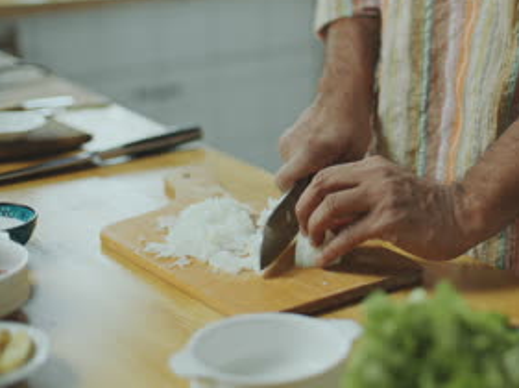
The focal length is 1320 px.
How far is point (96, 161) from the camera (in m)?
1.662
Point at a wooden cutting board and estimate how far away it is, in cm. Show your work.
Pixel: (250, 283)
Edge pixels: (102, 231), (416, 283)
Span in pixels = sqrt((416 - 102)**2 + (283 - 231)**2) = 318 px
Physical span ~ 31.3 cm
Distance = focal length * physical span / span in pixels = 1320 * 31.3 / 318 = 129.9 cm
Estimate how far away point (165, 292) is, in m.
1.291
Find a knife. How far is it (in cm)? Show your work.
Pixel: (281, 224)
Edge pixels: (263, 268), (303, 178)
Span in pixels = sqrt((303 - 263)**2 + (268 - 178)**2) = 98 px
Physical span ~ 10.1 cm
Distance = focal length * physical span / span in pixels = 1320 * 10.1 / 98 = 136.0 cm
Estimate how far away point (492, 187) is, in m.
1.344
